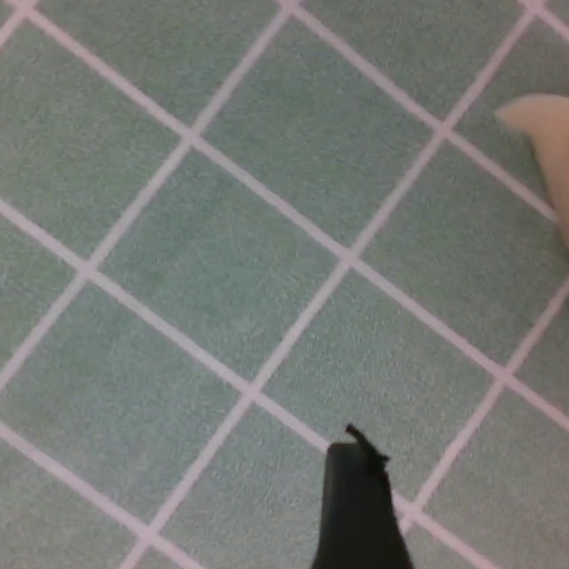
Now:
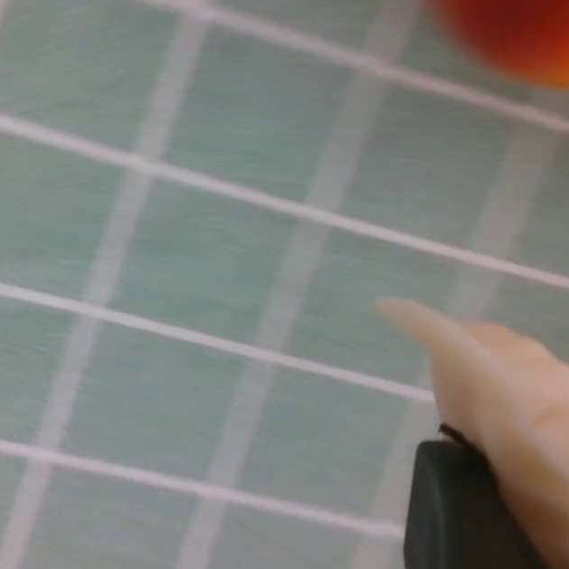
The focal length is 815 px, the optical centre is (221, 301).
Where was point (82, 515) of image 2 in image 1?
[348, 330]
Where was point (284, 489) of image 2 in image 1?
[551, 387]
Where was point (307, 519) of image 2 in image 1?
[561, 427]
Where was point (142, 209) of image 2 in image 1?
[525, 52]
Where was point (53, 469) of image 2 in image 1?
[339, 271]
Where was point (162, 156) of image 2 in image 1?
[564, 10]
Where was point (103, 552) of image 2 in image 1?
[353, 377]
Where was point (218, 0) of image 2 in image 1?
out of view
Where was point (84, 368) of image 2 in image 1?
[409, 183]
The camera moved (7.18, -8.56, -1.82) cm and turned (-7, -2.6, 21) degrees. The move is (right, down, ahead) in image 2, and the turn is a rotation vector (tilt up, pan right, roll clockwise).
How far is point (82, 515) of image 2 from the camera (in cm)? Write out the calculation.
Same point in image 1: (348, 330)
Lens distortion: small
Corrected for the turn = (348, 330) rotated by (7, 2.6, -21) degrees = (370, 177)
Parallax in y = 177 - 515 = -338 px
Pixels from centre = 177 - 301 = -124 px
Depth = (focal length * move down - pixels from centre * move ahead) / parallax = (815 * (-8.56) - (-124) * (-1.82)) / (-338) = (-6976.4 - 225.68) / (-338) = -7202.08 / (-338) = 21.3 cm
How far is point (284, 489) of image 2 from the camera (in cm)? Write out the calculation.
Same point in image 1: (551, 387)
Lens distortion: small
Corrected for the turn = (551, 387) rotated by (7, 2.6, -21) degrees = (586, 156)
Parallax in y = 156 - 489 = -333 px
Pixels from centre = 156 - 301 = -145 px
Depth = (focal length * move down - pixels from centre * move ahead) / parallax = (815 * (-8.56) - (-145) * (-1.82)) / (-333) = (-6976.4 - 263.9) / (-333) = -7240.3 / (-333) = 21.7 cm
